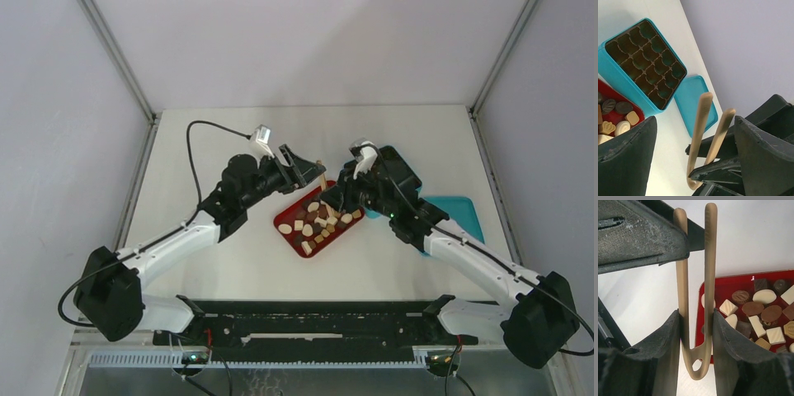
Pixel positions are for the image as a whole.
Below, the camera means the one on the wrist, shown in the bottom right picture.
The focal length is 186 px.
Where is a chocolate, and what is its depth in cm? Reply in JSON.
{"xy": [768, 314], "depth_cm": 31.8}
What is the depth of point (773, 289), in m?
0.34
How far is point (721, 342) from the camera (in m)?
0.09
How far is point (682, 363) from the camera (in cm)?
37.3
